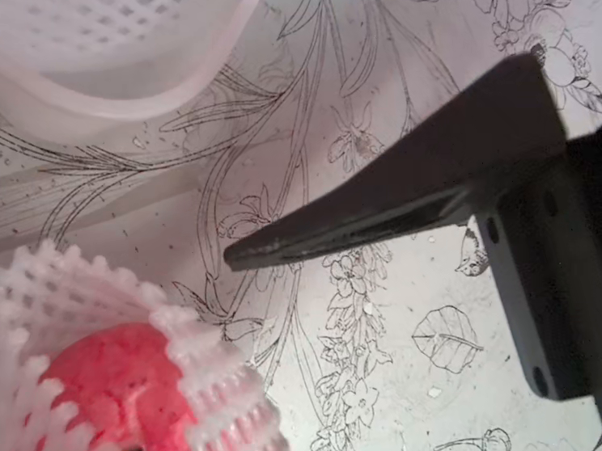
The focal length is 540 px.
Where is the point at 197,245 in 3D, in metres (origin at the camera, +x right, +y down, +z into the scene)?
(-0.048, 0.008, 0.236)

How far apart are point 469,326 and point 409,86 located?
0.433ft

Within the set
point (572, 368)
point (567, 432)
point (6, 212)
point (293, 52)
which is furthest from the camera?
point (567, 432)

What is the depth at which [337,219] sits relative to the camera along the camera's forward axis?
0.436ft

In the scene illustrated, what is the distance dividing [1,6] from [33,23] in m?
0.011

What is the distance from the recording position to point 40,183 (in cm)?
20.2

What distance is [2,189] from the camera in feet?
0.636

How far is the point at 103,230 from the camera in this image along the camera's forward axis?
21.3cm

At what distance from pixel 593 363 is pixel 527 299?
0.020 metres

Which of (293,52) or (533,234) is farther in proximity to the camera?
(293,52)

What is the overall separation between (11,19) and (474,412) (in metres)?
0.280

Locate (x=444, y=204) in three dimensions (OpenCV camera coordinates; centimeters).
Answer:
(3.5, -0.5, 14.8)

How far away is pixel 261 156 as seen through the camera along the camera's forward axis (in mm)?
264

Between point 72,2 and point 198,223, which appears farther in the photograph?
point 198,223

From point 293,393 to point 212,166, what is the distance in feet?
0.338

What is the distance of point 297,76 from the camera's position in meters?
0.287

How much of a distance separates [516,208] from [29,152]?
173 mm

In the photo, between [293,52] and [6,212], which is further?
[293,52]

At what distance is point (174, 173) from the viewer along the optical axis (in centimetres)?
23.6

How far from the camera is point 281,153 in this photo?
10.68 inches

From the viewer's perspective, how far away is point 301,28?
29.4 centimetres

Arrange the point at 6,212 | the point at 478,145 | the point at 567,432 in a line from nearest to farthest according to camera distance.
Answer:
the point at 478,145 < the point at 6,212 < the point at 567,432

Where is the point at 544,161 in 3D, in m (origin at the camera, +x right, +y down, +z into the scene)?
(0.049, -0.013, 0.126)
